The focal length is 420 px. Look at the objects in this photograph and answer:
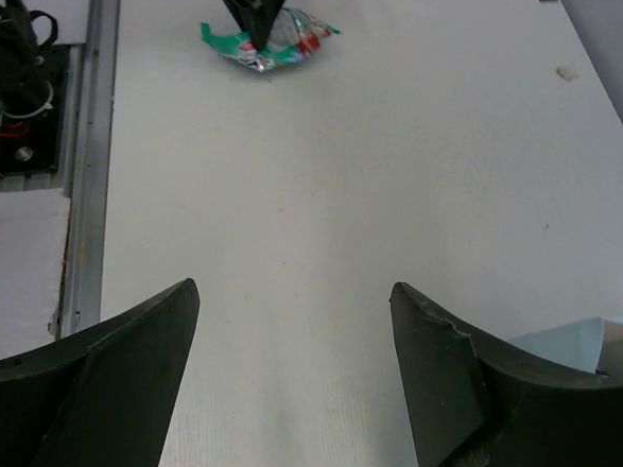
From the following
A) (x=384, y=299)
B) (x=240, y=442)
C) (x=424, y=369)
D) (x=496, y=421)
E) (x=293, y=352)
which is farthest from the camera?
(x=384, y=299)

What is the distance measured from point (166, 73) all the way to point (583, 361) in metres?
0.580

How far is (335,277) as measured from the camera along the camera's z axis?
47.2 cm

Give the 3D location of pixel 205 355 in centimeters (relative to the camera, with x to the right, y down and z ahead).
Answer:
(-11.0, 12.7, 42.8)

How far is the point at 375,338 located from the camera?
44.6 centimetres

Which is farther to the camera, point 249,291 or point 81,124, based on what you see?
point 81,124

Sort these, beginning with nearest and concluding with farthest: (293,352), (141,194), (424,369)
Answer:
(424,369)
(293,352)
(141,194)

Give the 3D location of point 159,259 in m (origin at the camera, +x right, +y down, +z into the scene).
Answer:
(-0.171, 0.029, 0.468)

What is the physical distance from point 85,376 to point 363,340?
0.392 metres

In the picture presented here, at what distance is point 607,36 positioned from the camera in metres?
0.618

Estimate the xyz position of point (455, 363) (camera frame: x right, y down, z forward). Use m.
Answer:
(0.030, 0.027, 0.085)

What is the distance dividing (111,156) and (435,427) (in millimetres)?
525

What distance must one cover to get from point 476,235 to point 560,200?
13.3 centimetres

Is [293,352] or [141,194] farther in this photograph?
[141,194]

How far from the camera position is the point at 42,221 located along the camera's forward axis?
0.479 metres

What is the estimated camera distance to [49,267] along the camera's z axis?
455 mm

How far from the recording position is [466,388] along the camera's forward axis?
79mm

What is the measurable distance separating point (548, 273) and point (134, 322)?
508 millimetres

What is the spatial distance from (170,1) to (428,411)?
70.7 centimetres

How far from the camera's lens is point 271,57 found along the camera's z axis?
1.825 ft

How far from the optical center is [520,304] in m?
0.472

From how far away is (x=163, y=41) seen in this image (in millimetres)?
601

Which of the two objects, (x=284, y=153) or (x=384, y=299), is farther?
(x=284, y=153)
